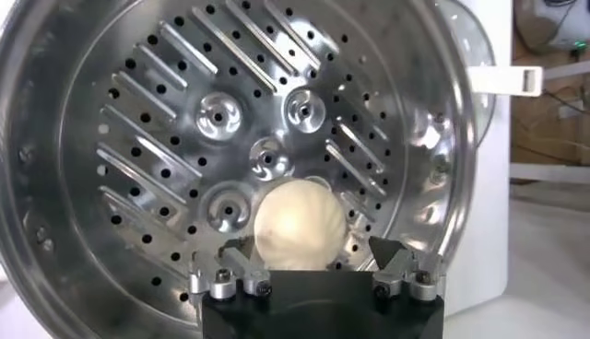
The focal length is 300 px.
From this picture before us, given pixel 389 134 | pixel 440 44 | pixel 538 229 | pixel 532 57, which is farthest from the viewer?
pixel 532 57

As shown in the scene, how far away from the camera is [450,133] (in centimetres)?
24.9

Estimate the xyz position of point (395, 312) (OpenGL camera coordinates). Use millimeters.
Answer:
(44, -64, -134)

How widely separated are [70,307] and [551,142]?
1.887 m

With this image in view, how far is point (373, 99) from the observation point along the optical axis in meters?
0.288

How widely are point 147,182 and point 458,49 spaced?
0.824 feet

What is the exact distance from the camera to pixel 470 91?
231mm

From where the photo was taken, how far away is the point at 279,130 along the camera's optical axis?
25.9cm

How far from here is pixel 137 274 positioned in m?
0.215

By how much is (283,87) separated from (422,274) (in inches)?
7.02

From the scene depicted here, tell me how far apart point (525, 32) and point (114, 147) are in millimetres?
1743

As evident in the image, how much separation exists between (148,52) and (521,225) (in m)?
0.981

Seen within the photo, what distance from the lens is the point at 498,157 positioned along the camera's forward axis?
60.8 centimetres

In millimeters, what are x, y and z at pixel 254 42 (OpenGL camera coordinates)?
(-36, 104, -245)

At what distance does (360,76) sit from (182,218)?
0.655ft

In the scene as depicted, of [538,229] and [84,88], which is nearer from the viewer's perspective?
[84,88]

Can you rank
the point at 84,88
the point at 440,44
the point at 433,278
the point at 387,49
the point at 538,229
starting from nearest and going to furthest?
1. the point at 433,278
2. the point at 84,88
3. the point at 440,44
4. the point at 387,49
5. the point at 538,229

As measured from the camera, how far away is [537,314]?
55.7 centimetres

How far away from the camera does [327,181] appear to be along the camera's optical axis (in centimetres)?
28.0

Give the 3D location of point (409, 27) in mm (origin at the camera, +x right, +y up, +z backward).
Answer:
(84, 109, -227)

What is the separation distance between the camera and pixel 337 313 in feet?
0.437

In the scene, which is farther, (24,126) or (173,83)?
(173,83)

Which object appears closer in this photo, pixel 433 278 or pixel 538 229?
pixel 433 278
